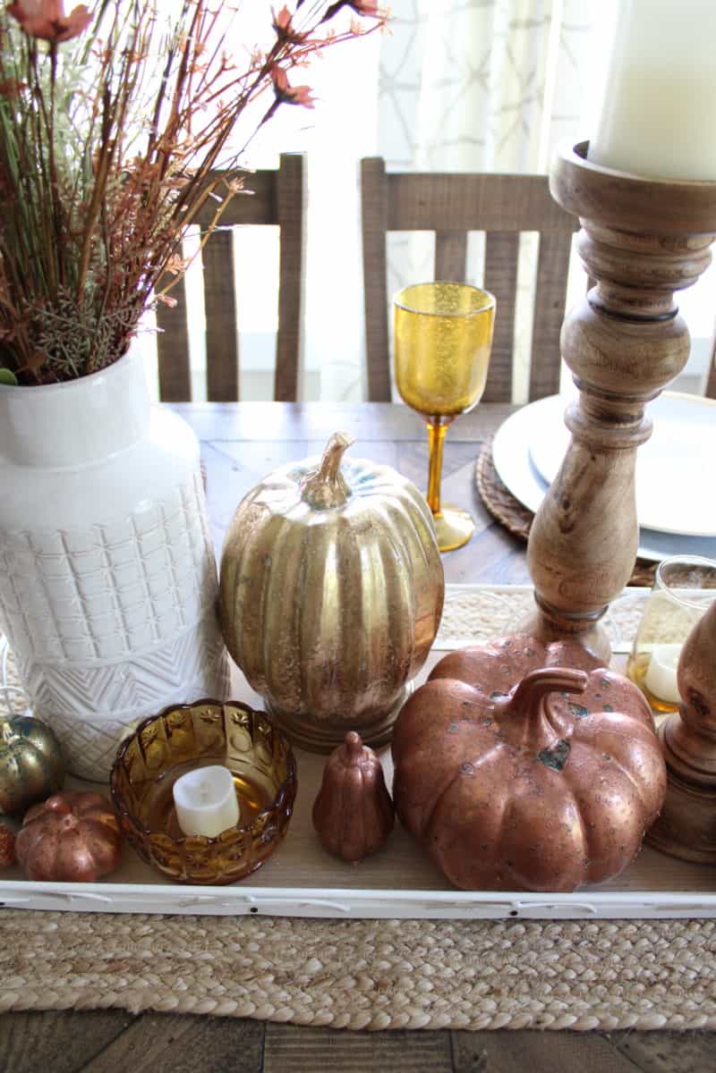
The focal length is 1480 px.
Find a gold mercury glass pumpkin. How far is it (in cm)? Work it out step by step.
Pixel: (331, 594)
Edge pixels: (328, 750), (337, 433)
Span in pixels = √((337 - 328)² + (750 - 433)²) = 317 px
Actual span ≈ 18.0 cm
Distance = focal length · actual span / span in pixels = 1480 · 18.0 / 317 = 84.0 cm
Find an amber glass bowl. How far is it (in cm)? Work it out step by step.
Pixel: (187, 753)
Edge pixels: (131, 843), (281, 731)
Span in pixels = √((281 - 131)² + (843 - 731)²) = 187 px
Actual span ≈ 10.8 cm
Distance = focal length · actual span / span in pixels = 1480 · 10.8 / 187 = 85.5 cm
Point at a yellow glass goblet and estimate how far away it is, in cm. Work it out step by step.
Pixel: (442, 375)
Edge pixels: (440, 283), (445, 551)
Span in pixels = √((445 - 440)² + (551 - 283)²) = 268 px
Actual span ≈ 19.4 cm
Distance = focal length · actual span / span in pixels = 1480 · 19.4 / 268 = 107.1 cm
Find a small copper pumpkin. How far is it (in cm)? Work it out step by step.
Pixel: (526, 767)
Edge pixels: (395, 737), (661, 798)
Span in pixels = √((661 - 395)² + (798 - 737)²) = 273 px
Actual span ≈ 14.6 cm
Distance = focal length · actual span / span in pixels = 1480 · 14.6 / 273 = 79.2 cm
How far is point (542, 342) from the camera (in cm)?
146.9
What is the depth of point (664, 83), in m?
0.73
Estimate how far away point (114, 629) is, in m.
0.81
